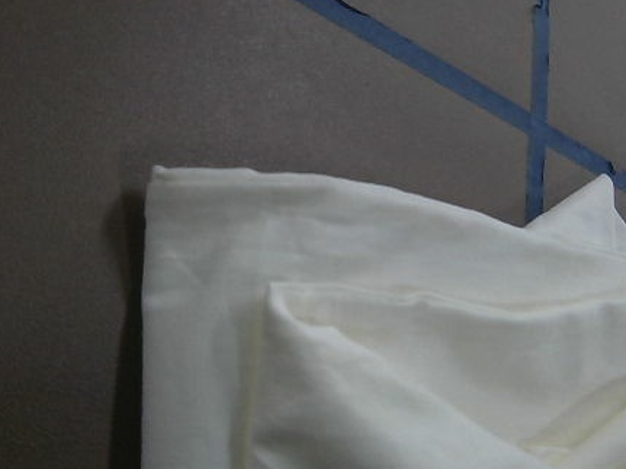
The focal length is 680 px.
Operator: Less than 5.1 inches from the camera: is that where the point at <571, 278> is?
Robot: no
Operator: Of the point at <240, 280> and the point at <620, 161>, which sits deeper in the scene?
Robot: The more distant is the point at <620, 161>.
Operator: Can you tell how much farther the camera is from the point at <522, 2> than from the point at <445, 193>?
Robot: Approximately 2 inches.
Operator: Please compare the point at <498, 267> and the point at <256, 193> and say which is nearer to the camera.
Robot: It's the point at <256, 193>.
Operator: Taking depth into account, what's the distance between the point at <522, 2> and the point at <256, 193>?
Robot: About 7 inches.
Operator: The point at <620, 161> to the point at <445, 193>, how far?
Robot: The distance is about 5 inches.
